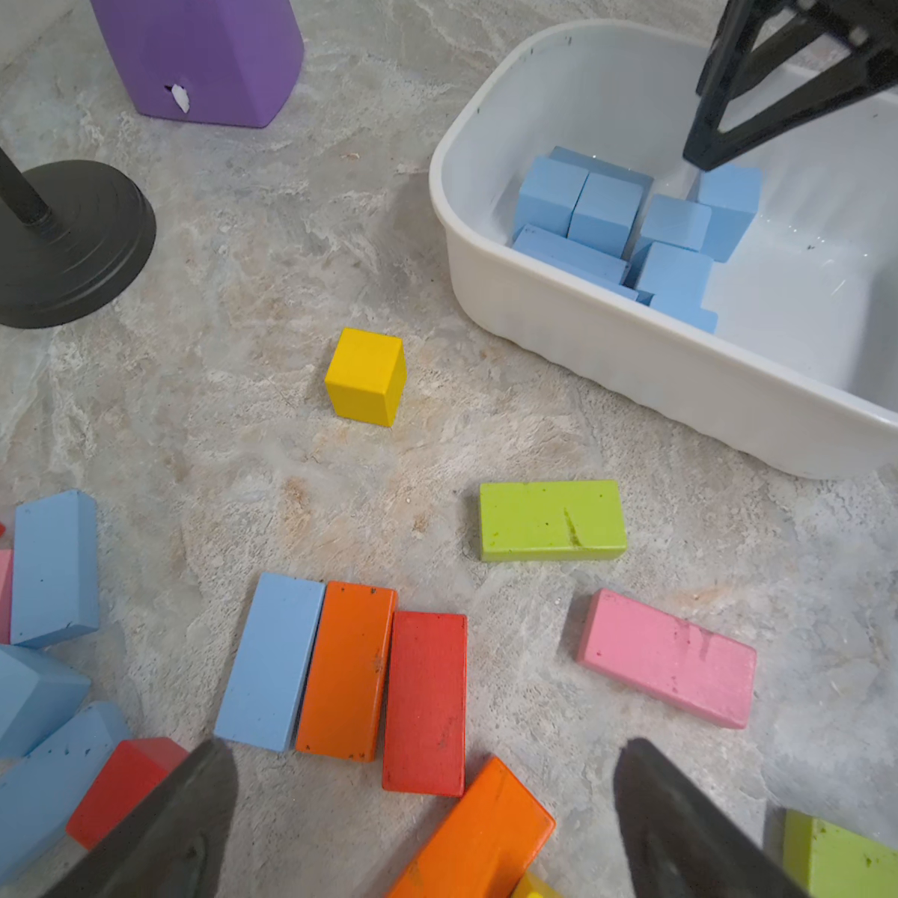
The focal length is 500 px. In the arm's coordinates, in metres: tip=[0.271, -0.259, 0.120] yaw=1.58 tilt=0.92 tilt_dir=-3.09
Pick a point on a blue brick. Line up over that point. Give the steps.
Blue brick: pixel (255, 715)
Spot straight below the gripper: (443, 743)
Gap right in the picture ≈ -0.069 m
Gap up in the picture ≈ 0.010 m
Picture right, in the arm's axes = (cos(yaw), sin(yaw)) = (cos(1.58), sin(1.58)) = (-0.009, 1.000)
Picture up, in the arm's axes = (-sin(yaw), cos(yaw)) = (-1.000, -0.009)
Move = gap right * picture right + gap up * picture up = -0.069 * (-0.009, 1.000) + 0.010 * (-1.000, -0.009) = (-0.009, -0.069) m
New position = tip + move = (0.271, -0.259) + (-0.009, -0.069) = (0.262, -0.328) m
Length of the move = sqrt((-0.009)^2 + (-0.069)^2) = 0.070 m
Lined up before moving (within 0.02 m)? 0.070 >= 0.02, so no
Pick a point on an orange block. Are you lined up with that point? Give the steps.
Orange block: pixel (340, 718)
Spot straight below the gripper: (443, 743)
Gap right in the picture ≈ -0.038 m
Gap up in the picture ≈ 0.008 m
Picture right, in the arm's axes = (cos(yaw), sin(yaw)) = (cos(1.58), sin(1.58)) = (-0.009, 1.000)
Picture up, in the arm's axes = (-sin(yaw), cos(yaw)) = (-1.000, -0.009)
Move = gap right * picture right + gap up * picture up = -0.038 * (-0.009, 1.000) + 0.008 * (-1.000, -0.009) = (-0.008, -0.038) m
New position = tip + move = (0.271, -0.259) + (-0.008, -0.038) = (0.263, -0.297) m
Length of the move = sqrt((-0.008)^2 + (-0.038)^2) = 0.039 m
Lined up (within 0.02 m)? 0.039 >= 0.02, so no
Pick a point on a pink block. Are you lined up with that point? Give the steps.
Pink block: pixel (644, 646)
Spot straight below the gripper: (443, 743)
Gap right in the picture ≈ 0.076 m
Gap up in the picture ≈ 0.030 m
Picture right, in the arm's axes = (cos(yaw), sin(yaw)) = (cos(1.58), sin(1.58)) = (-0.009, 1.000)
Picture up, in the arm's axes = (-sin(yaw), cos(yaw)) = (-1.000, -0.009)
Move = gap right * picture right + gap up * picture up = 0.076 * (-0.009, 1.000) + 0.030 * (-1.000, -0.009) = (-0.031, 0.076) m
New position = tip + move = (0.271, -0.259) + (-0.031, 0.076) = (0.240, -0.183) m
Length of the move = sqrt((-0.031)^2 + 0.076^2) = 0.082 m
Lined up (within 0.02 m)? 0.082 >= 0.02, so no
